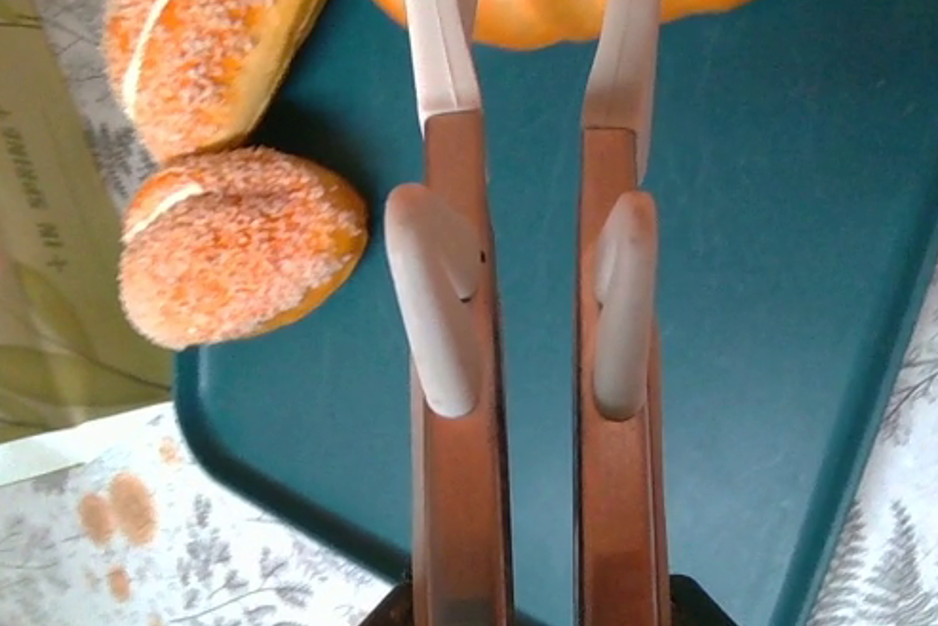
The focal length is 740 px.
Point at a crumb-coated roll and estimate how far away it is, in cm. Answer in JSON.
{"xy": [240, 236], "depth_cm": 22.9}
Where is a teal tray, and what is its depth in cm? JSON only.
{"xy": [822, 107], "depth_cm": 18.0}
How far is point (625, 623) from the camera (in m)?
0.08
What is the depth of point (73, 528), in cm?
42.2
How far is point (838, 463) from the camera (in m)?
0.19
